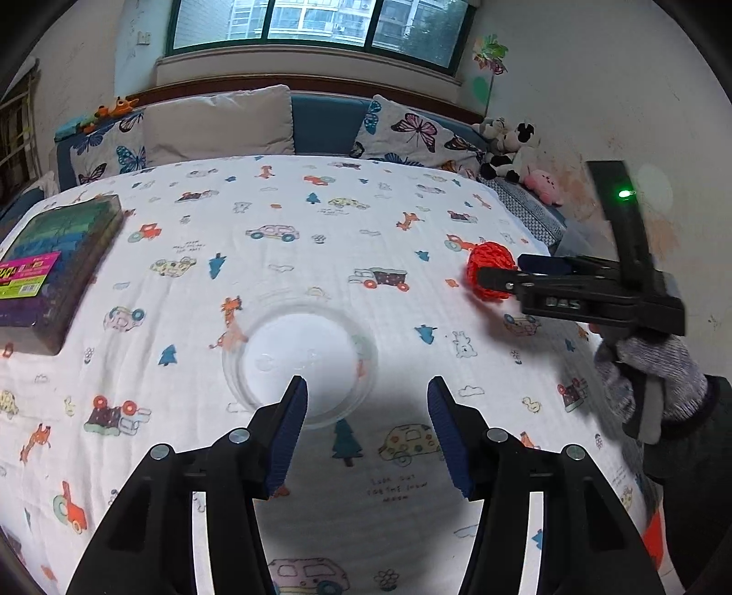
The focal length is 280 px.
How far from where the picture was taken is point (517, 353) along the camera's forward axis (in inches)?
8.89

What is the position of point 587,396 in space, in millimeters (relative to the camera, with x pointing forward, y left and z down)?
(208, -222, 84)

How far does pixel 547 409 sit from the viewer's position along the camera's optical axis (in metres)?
0.191

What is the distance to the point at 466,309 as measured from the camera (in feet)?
0.817

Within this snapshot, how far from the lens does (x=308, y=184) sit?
1.167 ft

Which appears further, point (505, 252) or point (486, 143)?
point (486, 143)

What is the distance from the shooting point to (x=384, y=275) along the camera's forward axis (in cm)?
25.7

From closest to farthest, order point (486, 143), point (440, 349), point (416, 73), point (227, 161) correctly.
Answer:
point (440, 349) < point (227, 161) < point (486, 143) < point (416, 73)

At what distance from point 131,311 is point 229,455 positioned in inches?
7.72

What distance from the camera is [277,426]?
0.261 feet

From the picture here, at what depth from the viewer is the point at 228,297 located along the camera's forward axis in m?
0.205

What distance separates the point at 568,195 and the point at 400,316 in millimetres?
1275

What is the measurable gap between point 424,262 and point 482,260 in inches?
2.69

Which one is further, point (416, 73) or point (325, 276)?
point (416, 73)

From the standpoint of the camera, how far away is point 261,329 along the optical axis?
7.56 inches

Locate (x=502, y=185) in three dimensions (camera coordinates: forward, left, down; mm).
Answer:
(1110, -639, -590)

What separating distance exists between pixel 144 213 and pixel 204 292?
191mm

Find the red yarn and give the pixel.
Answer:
(492, 263)

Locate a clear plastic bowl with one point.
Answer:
(300,361)
